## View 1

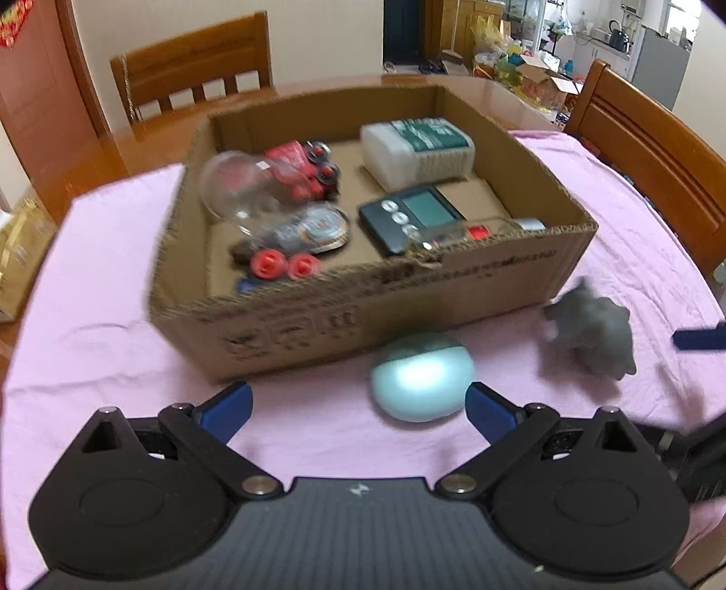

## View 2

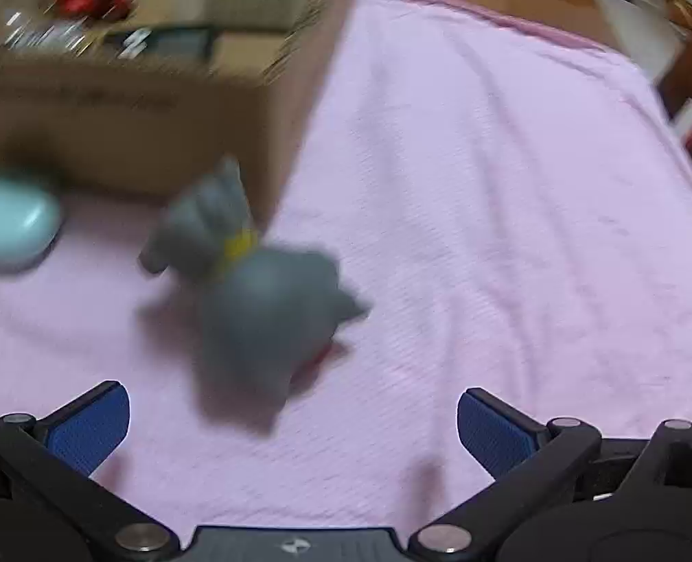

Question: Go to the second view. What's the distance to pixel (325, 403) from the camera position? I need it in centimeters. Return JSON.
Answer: {"answer_cm": 18.1}

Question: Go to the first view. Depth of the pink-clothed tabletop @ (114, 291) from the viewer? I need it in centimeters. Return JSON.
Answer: {"answer_cm": 23.3}

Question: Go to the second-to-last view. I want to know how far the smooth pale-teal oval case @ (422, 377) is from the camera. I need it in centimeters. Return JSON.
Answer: {"answer_cm": 17.2}

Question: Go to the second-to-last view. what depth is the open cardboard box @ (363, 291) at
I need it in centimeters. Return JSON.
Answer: {"answer_cm": 15.2}

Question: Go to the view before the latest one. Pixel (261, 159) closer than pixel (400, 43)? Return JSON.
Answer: {"answer": true}

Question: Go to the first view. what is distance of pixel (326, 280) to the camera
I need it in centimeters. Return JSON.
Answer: {"answer_cm": 14.0}

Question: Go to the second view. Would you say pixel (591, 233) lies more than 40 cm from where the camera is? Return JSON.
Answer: {"answer": false}

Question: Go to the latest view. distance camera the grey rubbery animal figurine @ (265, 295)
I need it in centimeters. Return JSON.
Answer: {"answer_cm": 15.0}

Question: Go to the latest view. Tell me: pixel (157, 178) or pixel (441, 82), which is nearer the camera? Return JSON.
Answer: {"answer": "pixel (157, 178)"}

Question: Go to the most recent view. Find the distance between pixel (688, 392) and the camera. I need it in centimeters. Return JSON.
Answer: {"answer_cm": 19.6}

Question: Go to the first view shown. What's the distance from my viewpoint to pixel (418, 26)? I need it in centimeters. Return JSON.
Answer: {"answer_cm": 283.0}

